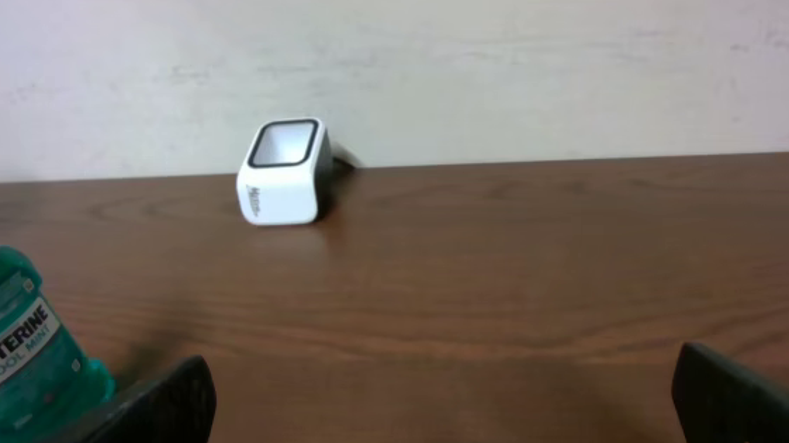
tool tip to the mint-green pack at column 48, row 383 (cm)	28.5
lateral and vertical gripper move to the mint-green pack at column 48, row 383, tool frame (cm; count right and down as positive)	(-22.4, 12.1)
